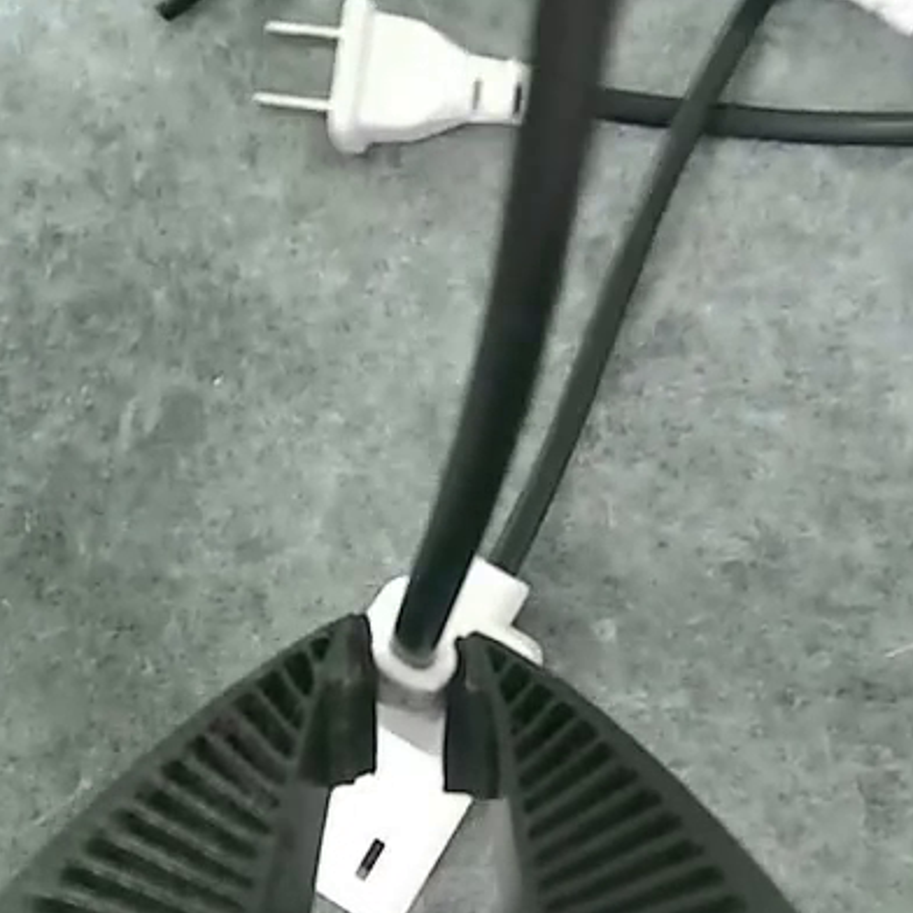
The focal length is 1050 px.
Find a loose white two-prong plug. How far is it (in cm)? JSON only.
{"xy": [399, 78], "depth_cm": 17.2}
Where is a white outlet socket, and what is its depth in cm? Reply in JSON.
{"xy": [392, 844], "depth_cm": 17.3}
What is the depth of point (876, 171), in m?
0.168
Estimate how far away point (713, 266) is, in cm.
17.2
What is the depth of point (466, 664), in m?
0.124
